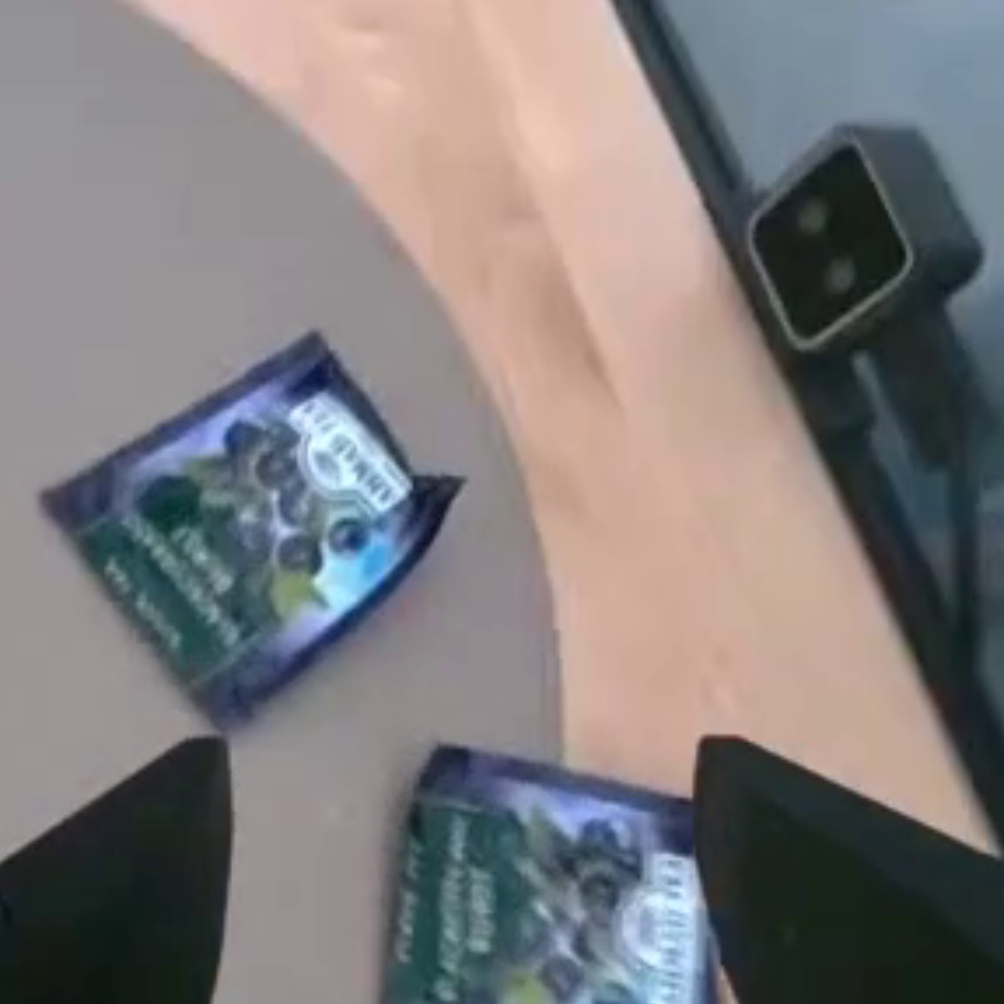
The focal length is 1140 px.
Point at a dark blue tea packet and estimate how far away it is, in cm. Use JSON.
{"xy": [253, 522], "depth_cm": 24.9}
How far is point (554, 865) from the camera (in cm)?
24.2
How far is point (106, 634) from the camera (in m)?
0.238
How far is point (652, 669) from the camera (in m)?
0.277
